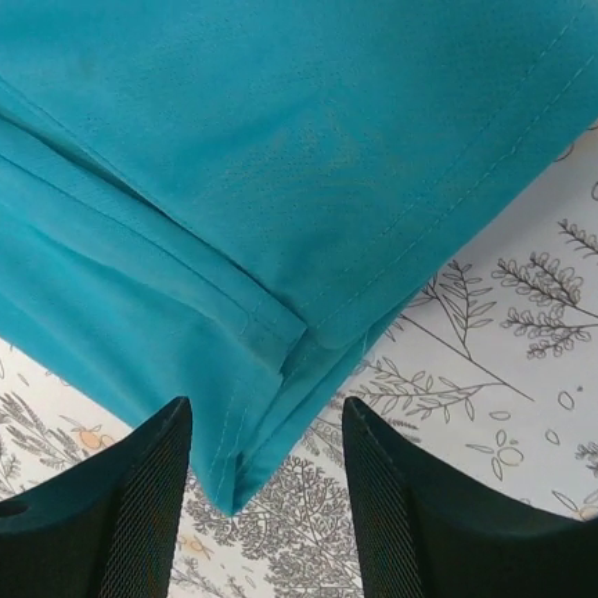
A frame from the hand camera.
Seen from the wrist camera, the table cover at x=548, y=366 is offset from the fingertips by 88 mm to the right.
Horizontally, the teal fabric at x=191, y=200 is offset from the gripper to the left.
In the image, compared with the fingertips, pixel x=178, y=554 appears lower.
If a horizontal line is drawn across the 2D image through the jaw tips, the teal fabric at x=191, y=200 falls above it.
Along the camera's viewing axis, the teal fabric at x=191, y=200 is 172 mm out.
